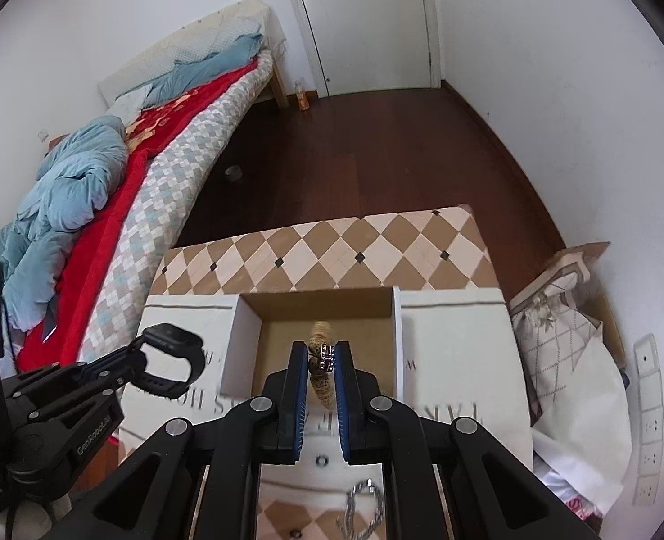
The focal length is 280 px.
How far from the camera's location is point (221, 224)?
120.3cm

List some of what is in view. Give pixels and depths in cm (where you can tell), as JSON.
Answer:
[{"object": "wooden bead bracelet", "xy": [321, 333]}, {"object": "bed", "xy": [142, 188], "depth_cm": 61.0}, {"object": "small ring", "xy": [321, 460]}, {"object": "checkered table", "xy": [322, 251], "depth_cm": 41.2}, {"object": "watch", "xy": [173, 351], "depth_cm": 14.8}]

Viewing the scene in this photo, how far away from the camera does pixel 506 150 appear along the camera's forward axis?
105.0 cm

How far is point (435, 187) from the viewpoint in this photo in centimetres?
108.2

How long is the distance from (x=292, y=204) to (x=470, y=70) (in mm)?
1328

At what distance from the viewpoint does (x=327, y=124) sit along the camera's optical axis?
1.55m

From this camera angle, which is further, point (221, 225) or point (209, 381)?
point (221, 225)

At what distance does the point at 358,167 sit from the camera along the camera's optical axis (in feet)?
4.06

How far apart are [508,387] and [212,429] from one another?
0.32 metres

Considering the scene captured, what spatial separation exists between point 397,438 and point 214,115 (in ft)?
3.66

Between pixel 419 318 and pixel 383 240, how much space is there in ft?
0.43

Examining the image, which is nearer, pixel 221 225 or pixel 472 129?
pixel 221 225

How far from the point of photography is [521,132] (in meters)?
0.89

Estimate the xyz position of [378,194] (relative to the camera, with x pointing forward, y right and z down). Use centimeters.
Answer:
(111.0, 19.5, -31.1)

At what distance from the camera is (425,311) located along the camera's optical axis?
331 millimetres

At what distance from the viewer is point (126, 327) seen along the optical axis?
1.423 feet

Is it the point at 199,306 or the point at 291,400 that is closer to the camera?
the point at 291,400

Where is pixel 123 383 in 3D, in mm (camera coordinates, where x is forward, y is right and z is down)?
(134, -138, 74)
